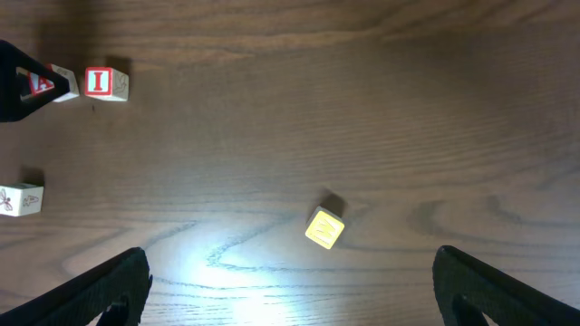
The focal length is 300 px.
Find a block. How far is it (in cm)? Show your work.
Pixel: (105, 80)
Opposite edges: (106, 67), (106, 100)
Span in the image = 100 - 67 = 33 px
Physical span ≈ 3.4 cm
Depth = focal length · physical span / span in the image = 300 · 3.4 / 33 = 30.9 cm
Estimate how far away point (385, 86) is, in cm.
32.0
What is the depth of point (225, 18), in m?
0.329
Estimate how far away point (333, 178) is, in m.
0.325
